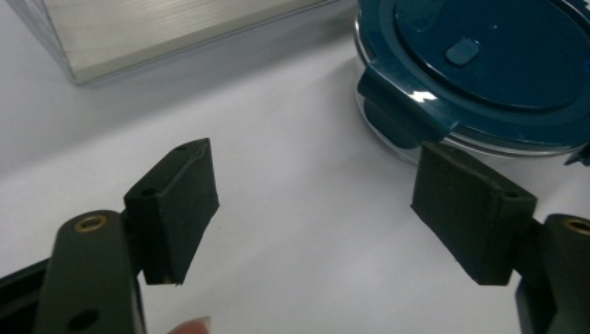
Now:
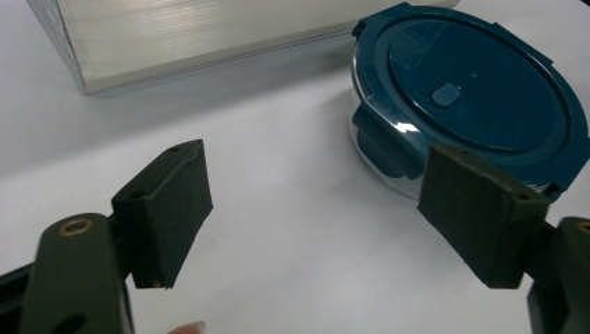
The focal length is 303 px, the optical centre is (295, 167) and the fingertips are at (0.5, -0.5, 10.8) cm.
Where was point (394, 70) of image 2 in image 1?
[402, 29]
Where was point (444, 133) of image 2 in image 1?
[462, 95]
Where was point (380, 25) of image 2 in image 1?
out of view
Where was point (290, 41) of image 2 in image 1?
[287, 10]
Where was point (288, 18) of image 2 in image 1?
out of view
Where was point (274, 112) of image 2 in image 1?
[275, 88]
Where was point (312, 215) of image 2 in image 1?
[320, 194]
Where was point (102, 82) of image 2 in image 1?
[92, 71]
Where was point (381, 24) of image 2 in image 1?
out of view
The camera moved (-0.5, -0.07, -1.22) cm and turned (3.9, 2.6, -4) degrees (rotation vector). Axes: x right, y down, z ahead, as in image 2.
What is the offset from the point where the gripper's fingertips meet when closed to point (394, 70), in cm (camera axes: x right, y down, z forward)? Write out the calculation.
Match in image 1: (402, 29)
Lens distortion: small
Corrected for the turn = (402, 29) rotated by (-3.9, -2.6, 4) degrees = (392, 62)
Shift in y = 62 - 70 = -8 px, too small to triangulate
Depth ≈ 17.3 cm
Right of the camera = (x - centre x) * depth / focal length = (394 - 295) * 17.3 / 303 = 5.7 cm
Down from the camera = (y - centre y) * depth / focal length = (70 - 167) * 17.3 / 303 = -5.5 cm
Offset = (right, down, depth) - fingertips = (5.7, -5.5, 17.3) - (0.5, -0.5, 10.8) = (5.2, -5.0, 6.5) cm
Between the fingers? no
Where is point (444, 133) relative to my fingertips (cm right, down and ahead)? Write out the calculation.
Match in image 1: (462, 95)
Lens distortion: small
Corrected for the turn = (462, 95) rotated by (-3.9, -2.6, 4) degrees = (446, 129)
Shift in y = 129 - 133 = -4 px, too small to triangulate
Depth ≈ 15.9 cm
Right of the camera = (x - centre x) * depth / focal length = (444 - 295) * 15.9 / 303 = 7.8 cm
Down from the camera = (y - centre y) * depth / focal length = (133 - 167) * 15.9 / 303 = -1.8 cm
Offset = (right, down, depth) - fingertips = (7.8, -1.8, 15.9) - (0.5, -0.5, 10.8) = (7.3, -1.3, 5.1) cm
Between the fingers? no
